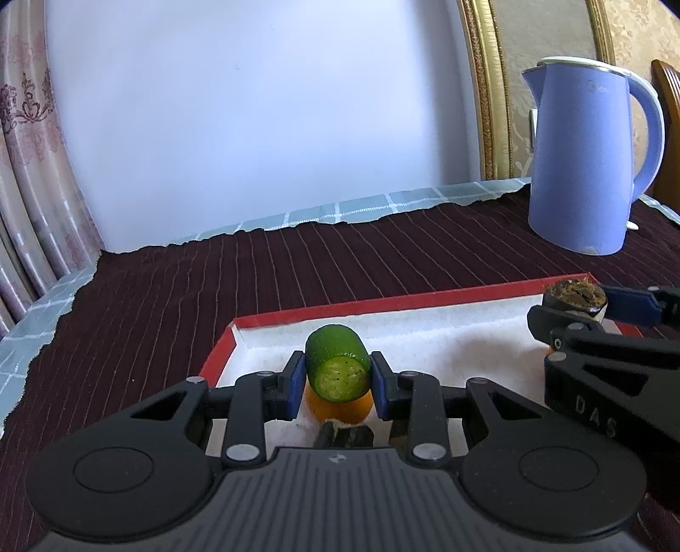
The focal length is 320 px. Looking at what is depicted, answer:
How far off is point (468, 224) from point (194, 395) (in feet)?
1.316

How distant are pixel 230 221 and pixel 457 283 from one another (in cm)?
72.2

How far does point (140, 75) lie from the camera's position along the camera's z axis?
24.34 inches

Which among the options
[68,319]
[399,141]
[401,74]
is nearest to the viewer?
[68,319]

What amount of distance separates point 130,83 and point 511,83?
979 mm

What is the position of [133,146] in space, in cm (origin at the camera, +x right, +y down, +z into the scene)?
(-60.3, -40.5, 73.7)

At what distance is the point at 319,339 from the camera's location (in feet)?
0.482

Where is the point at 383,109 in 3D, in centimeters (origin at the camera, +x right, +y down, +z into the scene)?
(10.9, -41.0, 66.7)

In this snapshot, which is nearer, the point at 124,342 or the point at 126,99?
the point at 124,342

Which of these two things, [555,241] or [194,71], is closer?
[555,241]

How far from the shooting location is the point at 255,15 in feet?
1.785

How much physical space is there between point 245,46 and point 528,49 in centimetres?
65.3

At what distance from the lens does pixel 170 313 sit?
1.149 ft

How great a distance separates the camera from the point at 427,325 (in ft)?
0.807

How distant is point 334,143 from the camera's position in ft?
2.380

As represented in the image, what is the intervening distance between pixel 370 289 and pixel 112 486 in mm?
294

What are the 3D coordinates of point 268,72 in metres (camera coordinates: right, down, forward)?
(-0.165, -0.507, 0.631)

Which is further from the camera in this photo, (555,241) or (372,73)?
(372,73)

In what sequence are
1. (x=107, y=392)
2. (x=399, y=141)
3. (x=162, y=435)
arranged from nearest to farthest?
(x=162, y=435), (x=107, y=392), (x=399, y=141)

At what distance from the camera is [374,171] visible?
0.758 m

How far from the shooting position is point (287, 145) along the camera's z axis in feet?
2.413

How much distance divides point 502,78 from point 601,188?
401 mm

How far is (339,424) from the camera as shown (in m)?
0.163
